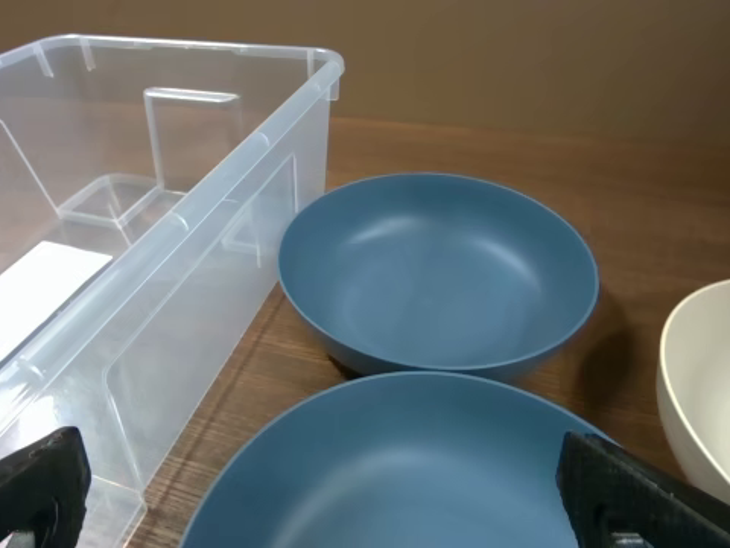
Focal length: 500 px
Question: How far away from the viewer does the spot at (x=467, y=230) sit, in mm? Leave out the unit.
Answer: 392

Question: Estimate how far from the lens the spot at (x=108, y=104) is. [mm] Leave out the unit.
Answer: 413

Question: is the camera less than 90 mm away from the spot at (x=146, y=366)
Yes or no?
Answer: no

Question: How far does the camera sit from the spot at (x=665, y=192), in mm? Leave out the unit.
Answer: 478

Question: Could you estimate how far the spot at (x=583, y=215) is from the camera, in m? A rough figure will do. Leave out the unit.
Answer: 0.45

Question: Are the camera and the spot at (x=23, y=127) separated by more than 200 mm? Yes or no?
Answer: yes

